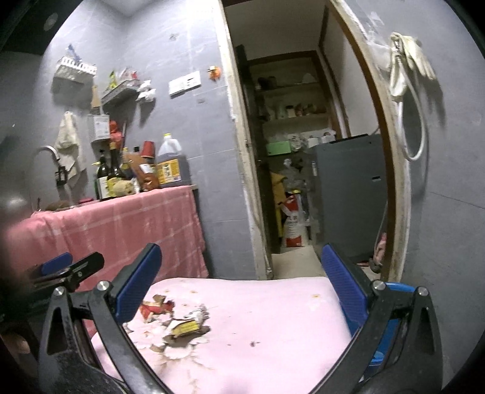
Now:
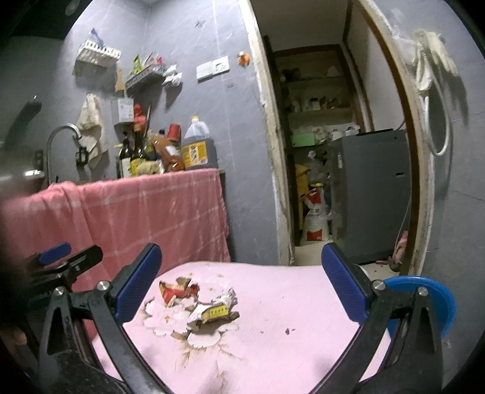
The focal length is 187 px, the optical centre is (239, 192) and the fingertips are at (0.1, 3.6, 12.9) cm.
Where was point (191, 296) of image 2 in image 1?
[167, 312]
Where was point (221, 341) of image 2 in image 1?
[193, 352]
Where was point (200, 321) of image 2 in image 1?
[173, 335]
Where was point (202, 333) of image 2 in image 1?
[177, 346]
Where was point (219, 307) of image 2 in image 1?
[190, 323]
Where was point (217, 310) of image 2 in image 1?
[187, 325]
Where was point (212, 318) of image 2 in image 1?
[184, 333]
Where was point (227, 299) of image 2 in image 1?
[199, 314]
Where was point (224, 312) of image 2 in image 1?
[195, 327]
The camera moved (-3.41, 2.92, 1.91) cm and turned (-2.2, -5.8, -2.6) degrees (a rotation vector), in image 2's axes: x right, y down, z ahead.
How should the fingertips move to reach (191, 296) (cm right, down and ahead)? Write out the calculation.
Match in image 1: (167, 312)
Lens distortion: too large to triangulate
Estimated depth ~ 31.0 cm
Right of the camera ~ -9.2 cm
Down from the camera ~ 20.0 cm
Offset = (right, down, depth) - fingertips = (-9.2, 20.0, 31.0) - (0.1, 3.6, 12.9) = (-9.3, 16.4, 18.1) cm
Between the fingers? no
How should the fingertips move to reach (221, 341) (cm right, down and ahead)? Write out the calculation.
Match in image 1: (193, 352)
Lens distortion: too large to triangulate
Estimated depth ~ 18.9 cm
Right of the camera ~ -2.3 cm
Down from the camera ~ 19.8 cm
Offset = (right, down, depth) - fingertips = (-2.3, 19.8, 18.9) - (0.1, 3.6, 12.9) = (-2.4, 16.2, 6.0) cm
Between the fingers? no
